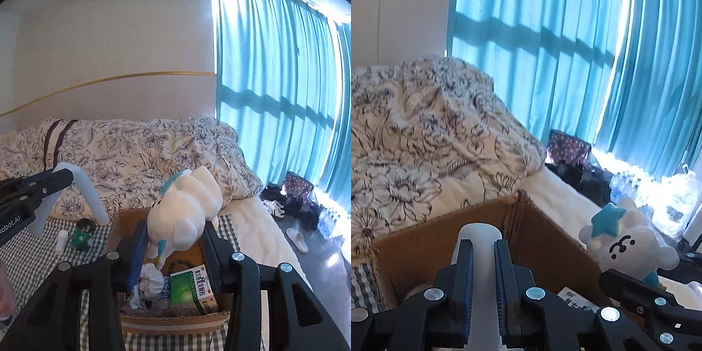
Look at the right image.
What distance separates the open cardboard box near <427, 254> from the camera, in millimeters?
The distance from the camera to the open cardboard box near <427, 254> is 296mm.
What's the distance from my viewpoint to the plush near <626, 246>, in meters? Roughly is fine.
From the viewpoint of this photo, the plush near <626, 246> is 0.14m away.
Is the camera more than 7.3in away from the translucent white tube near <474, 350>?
No.
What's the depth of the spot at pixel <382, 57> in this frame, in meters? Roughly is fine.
The spot at pixel <382, 57> lies at roughly 0.87m from the camera.
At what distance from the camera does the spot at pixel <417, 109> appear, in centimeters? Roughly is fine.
Relative to the camera, the spot at pixel <417, 109> sits at a depth of 53cm.
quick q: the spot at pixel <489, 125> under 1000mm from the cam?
Yes.
